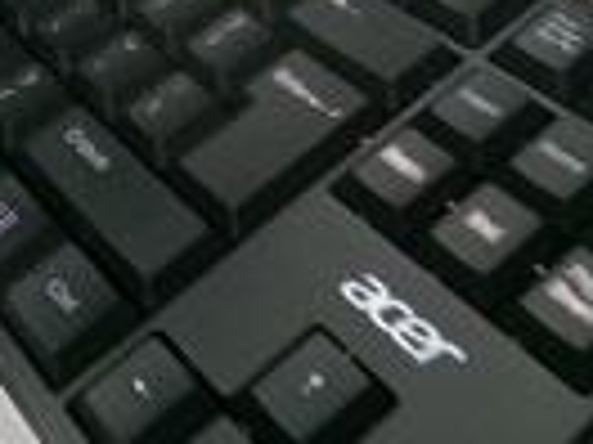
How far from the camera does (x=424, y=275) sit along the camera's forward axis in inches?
6.29

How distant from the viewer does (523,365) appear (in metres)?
0.147

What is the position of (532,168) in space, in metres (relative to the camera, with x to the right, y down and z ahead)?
(0.039, -0.009, 0.163)

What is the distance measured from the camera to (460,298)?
0.517 feet

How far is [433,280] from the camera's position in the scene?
0.159 m

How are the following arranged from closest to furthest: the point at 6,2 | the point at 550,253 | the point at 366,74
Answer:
the point at 550,253
the point at 366,74
the point at 6,2

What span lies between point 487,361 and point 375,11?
0.078 m

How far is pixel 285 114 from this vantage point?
0.182 m

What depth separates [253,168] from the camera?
17.6 cm

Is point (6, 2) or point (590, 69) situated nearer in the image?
point (590, 69)

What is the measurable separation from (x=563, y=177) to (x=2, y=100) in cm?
11.3

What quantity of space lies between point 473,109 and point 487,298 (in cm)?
3.7

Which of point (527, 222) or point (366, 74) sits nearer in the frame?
point (527, 222)

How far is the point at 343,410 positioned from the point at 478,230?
0.036 meters

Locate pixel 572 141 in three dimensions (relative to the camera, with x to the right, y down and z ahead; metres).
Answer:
(0.047, -0.014, 0.165)

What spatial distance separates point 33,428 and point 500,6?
0.115 meters

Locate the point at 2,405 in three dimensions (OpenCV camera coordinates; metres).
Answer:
(-0.052, 0.032, 0.178)

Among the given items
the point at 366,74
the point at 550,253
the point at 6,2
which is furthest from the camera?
the point at 6,2

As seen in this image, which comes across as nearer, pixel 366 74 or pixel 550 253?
pixel 550 253

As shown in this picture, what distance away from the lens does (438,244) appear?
16.0cm

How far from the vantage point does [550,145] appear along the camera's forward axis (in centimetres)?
16.5

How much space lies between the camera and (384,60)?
18.4 cm

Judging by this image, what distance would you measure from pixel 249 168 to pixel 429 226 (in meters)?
0.034
